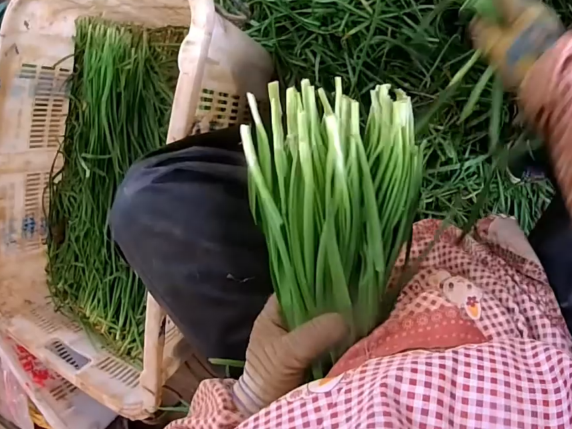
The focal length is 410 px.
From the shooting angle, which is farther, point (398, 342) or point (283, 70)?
point (283, 70)

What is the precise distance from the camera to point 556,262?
324 millimetres

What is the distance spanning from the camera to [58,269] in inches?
32.00

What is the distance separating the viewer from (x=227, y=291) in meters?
0.373

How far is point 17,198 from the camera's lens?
0.723 metres

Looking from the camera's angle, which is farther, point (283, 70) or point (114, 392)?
point (283, 70)

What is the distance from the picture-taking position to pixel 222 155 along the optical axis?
1.314ft

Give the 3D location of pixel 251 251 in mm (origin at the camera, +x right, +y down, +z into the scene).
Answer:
(-33, 35, 387)

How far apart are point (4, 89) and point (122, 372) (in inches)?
22.69

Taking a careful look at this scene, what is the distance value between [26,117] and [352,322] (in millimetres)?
744

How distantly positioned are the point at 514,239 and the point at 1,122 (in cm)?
84.3

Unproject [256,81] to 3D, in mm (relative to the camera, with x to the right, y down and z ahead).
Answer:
(-54, -236, 697)

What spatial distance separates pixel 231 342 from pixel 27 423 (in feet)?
2.338

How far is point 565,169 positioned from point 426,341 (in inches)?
6.78

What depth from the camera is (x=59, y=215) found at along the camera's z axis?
0.813 meters

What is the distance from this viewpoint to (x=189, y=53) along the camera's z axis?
1.455 feet

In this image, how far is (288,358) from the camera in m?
0.308

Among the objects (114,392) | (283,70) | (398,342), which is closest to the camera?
(398,342)

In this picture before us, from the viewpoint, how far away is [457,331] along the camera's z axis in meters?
0.280

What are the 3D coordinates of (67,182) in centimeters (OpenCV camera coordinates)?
(-47.0, -6.7, 78.7)

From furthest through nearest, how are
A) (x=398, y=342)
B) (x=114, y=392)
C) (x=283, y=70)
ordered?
(x=283, y=70), (x=114, y=392), (x=398, y=342)

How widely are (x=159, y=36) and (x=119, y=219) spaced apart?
1.434 ft
